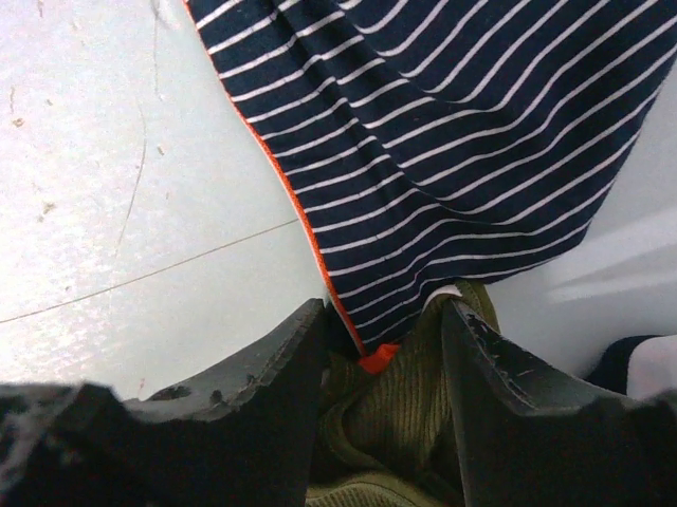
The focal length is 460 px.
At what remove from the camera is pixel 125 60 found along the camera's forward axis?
0.12m

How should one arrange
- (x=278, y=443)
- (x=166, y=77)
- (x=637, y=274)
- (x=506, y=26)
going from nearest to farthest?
(x=278, y=443) → (x=506, y=26) → (x=166, y=77) → (x=637, y=274)

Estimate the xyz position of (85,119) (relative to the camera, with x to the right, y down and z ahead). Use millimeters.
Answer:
(-68, -36, 131)

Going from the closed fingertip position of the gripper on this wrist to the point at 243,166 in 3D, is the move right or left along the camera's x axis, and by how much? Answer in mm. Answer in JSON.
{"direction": "left", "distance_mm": 42}

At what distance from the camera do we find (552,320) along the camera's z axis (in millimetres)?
155

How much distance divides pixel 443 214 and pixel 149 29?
8.9cm

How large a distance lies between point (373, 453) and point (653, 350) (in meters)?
0.10

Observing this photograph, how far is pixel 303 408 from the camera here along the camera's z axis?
0.334 ft

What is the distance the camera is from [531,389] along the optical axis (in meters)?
0.07

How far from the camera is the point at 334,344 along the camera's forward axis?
0.470ft

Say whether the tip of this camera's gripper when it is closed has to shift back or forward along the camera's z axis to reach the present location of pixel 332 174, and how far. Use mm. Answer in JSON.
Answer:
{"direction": "back", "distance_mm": 28}

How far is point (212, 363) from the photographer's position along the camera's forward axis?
171 mm

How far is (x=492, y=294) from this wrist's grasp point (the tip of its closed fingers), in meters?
0.04

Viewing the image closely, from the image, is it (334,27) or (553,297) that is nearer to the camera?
(334,27)

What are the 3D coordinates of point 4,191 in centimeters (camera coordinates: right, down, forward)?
(-9.7, -1.8, 14.2)

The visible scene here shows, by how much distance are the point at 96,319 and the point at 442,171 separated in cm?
12.7

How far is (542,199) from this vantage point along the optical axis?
0.12 m

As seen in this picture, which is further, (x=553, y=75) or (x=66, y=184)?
(x=66, y=184)

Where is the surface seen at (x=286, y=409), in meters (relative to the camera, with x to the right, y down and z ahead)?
(-0.010, 0.029, 0.086)

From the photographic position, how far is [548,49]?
0.10 m

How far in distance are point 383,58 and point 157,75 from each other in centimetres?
6.0

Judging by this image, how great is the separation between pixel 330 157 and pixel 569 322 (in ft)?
0.34

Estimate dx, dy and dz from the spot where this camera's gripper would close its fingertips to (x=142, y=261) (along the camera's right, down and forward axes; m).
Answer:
(-0.077, -0.015, 0.003)

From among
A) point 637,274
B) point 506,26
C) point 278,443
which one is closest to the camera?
point 278,443

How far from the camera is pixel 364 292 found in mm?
133

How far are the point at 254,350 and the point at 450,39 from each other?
0.272ft
